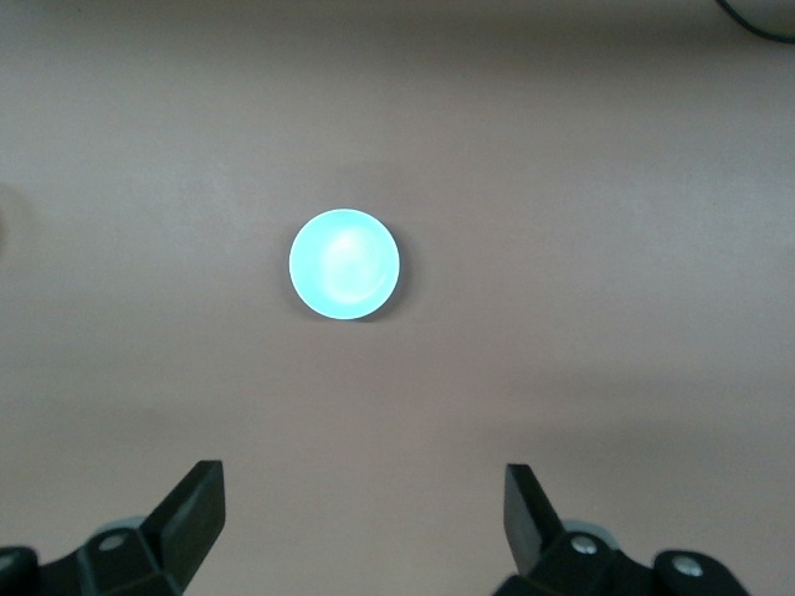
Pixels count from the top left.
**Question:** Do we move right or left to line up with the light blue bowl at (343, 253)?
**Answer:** left

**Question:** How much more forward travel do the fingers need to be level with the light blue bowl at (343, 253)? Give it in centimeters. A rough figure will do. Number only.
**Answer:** 41

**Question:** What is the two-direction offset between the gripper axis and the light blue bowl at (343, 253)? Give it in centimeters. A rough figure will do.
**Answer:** left by 5, then up by 7

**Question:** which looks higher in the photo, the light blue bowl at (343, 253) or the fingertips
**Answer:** the light blue bowl at (343, 253)

